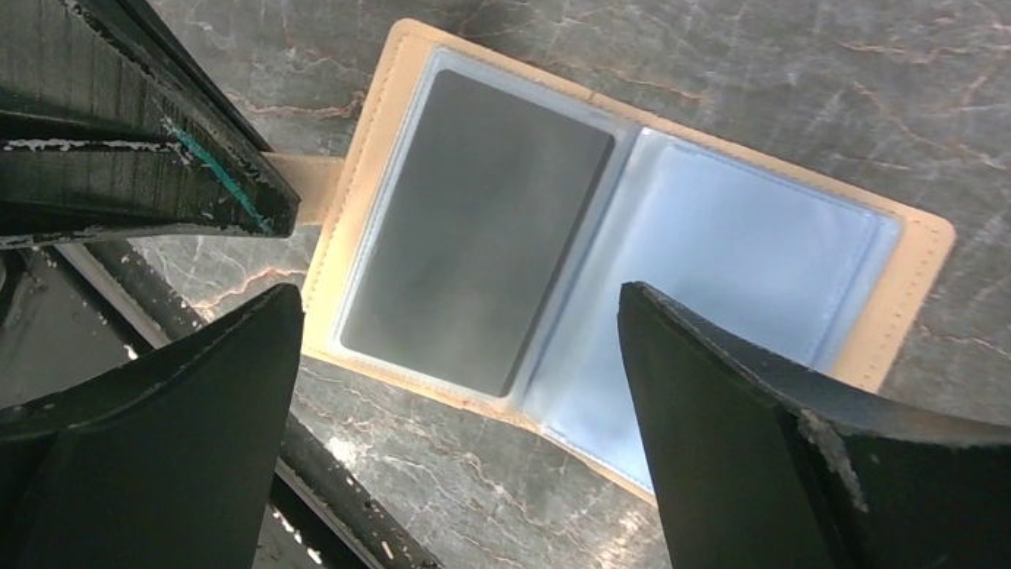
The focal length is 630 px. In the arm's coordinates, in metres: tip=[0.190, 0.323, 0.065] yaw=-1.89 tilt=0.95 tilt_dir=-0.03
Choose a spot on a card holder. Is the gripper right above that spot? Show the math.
Card holder: pixel (525, 195)
Where the gripper would land: (512, 282)
Gap right in the image ≈ 0.004 m
Gap up in the image ≈ 0.025 m
Image right, in the arm's axes = (cos(yaw), sin(yaw)) = (cos(-1.89), sin(-1.89)) = (-0.314, -0.949)
Image up, in the arm's axes = (-sin(yaw), cos(yaw)) = (0.949, -0.314)
Move = gap right * image right + gap up * image up = 0.004 * (-0.314, -0.949) + 0.025 * (0.949, -0.314) = (0.022, -0.012) m
Goal = tip + move = (0.190, 0.323) + (0.022, -0.012) = (0.212, 0.311) m
Length of the move = sqrt(0.022^2 + (-0.012)^2) = 0.025 m
Lined up (within 0.02 m)? 0.025 >= 0.02, so no
